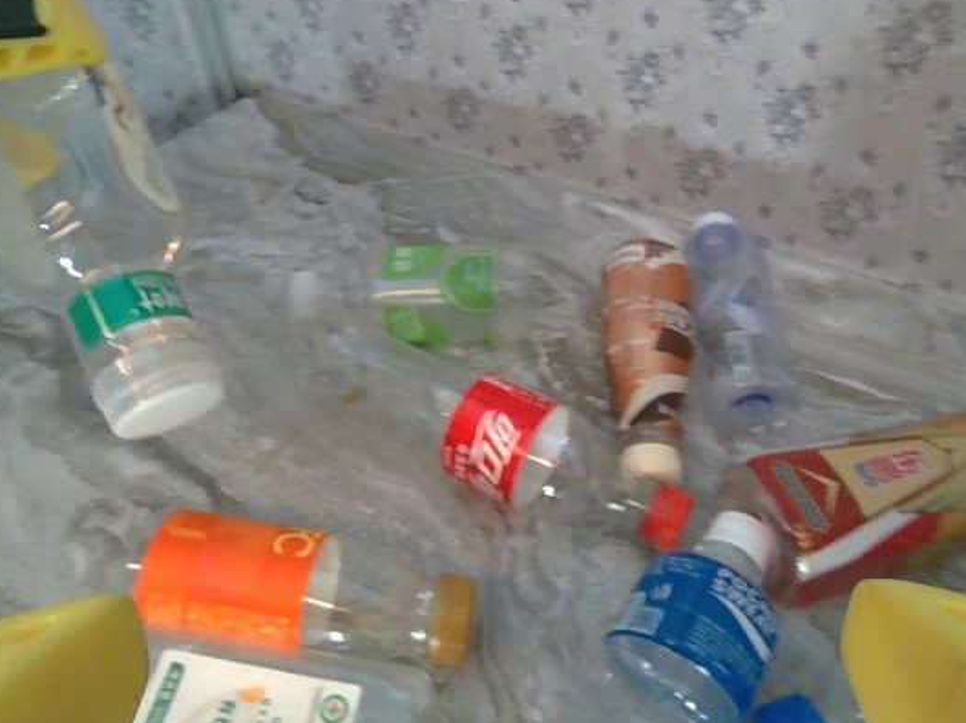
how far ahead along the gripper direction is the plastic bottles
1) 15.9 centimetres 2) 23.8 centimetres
2
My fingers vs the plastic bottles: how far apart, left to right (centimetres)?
Right 0.8 centimetres
